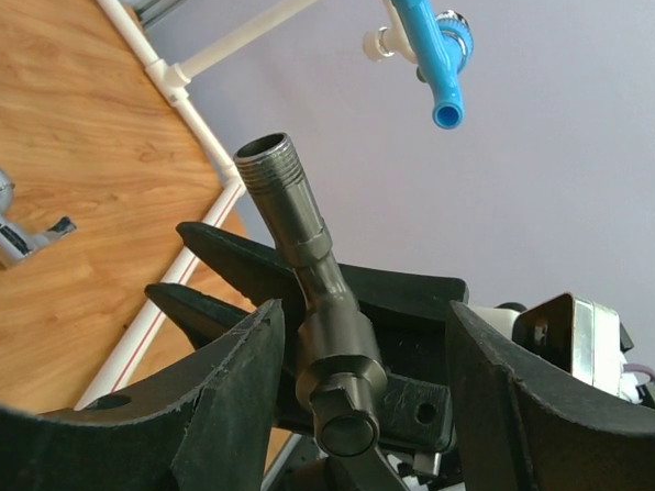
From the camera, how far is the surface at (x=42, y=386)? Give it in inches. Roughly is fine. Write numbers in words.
fifteen inches
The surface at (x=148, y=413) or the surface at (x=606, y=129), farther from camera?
the surface at (x=606, y=129)
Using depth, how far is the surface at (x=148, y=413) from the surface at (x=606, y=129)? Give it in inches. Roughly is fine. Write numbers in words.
thirty-two inches
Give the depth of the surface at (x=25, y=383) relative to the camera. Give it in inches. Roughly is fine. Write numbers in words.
fifteen inches
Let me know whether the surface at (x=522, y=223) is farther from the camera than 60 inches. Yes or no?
no
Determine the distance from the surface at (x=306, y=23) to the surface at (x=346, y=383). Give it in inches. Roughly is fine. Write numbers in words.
thirty-one inches
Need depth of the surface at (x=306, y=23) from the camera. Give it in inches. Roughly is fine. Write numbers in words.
thirty-two inches
